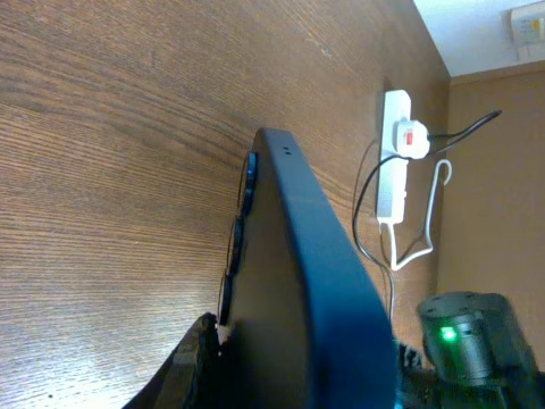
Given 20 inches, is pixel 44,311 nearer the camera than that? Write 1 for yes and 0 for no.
1
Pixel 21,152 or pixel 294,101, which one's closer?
Pixel 21,152
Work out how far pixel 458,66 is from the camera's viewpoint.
Approximately 35.9 inches
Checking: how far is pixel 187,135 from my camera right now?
Approximately 10.6 inches
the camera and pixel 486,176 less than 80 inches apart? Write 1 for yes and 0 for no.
1
